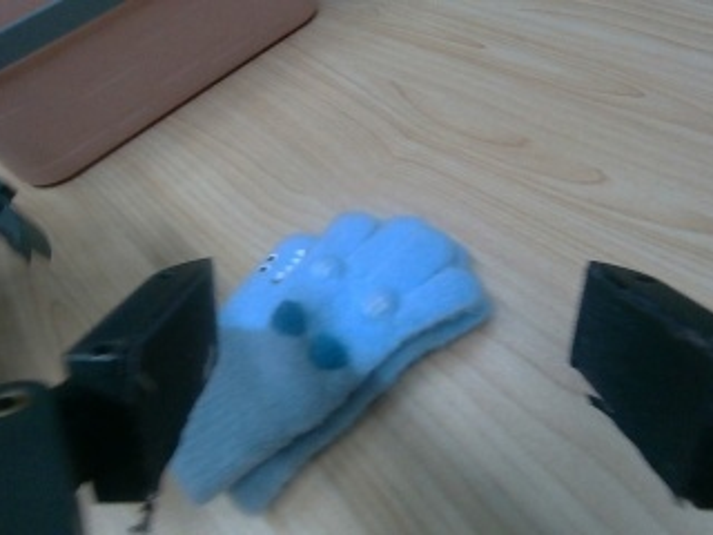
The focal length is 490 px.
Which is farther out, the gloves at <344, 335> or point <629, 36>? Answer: point <629, 36>
